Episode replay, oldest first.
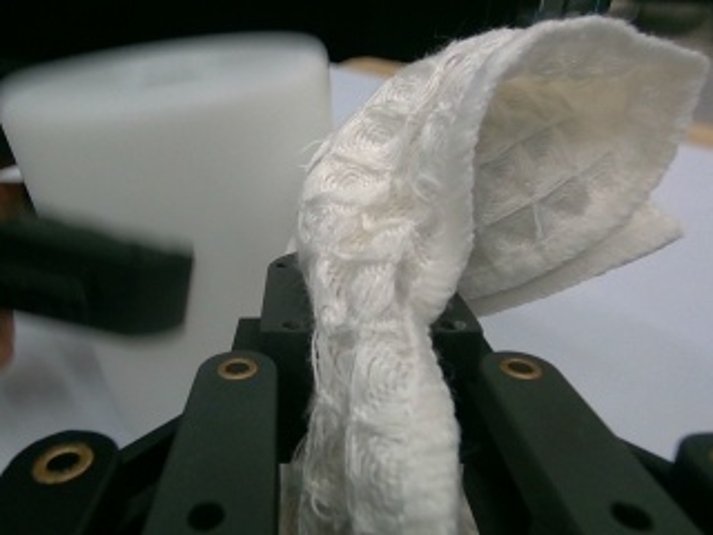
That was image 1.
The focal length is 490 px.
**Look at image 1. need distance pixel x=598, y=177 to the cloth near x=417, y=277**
The distance is about 6.3 cm.

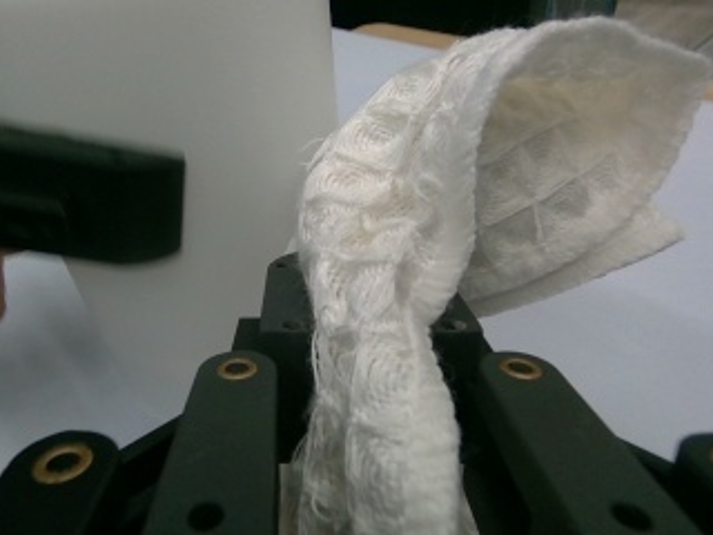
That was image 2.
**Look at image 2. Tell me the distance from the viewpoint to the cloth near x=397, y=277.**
Depth: 7.8 cm.

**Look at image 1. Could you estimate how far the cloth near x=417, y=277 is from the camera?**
Approximately 8.1 cm.

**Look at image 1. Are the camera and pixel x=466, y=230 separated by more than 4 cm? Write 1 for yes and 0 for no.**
1

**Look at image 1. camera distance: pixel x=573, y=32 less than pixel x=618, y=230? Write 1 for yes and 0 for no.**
1

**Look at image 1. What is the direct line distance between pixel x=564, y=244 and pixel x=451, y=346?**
Somewhere around 5.9 cm.

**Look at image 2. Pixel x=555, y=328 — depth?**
Maybe 21.7 cm.

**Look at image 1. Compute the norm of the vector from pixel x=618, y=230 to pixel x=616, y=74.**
I get 4.6 cm.

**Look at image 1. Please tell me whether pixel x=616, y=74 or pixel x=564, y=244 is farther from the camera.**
That would be pixel x=564, y=244.

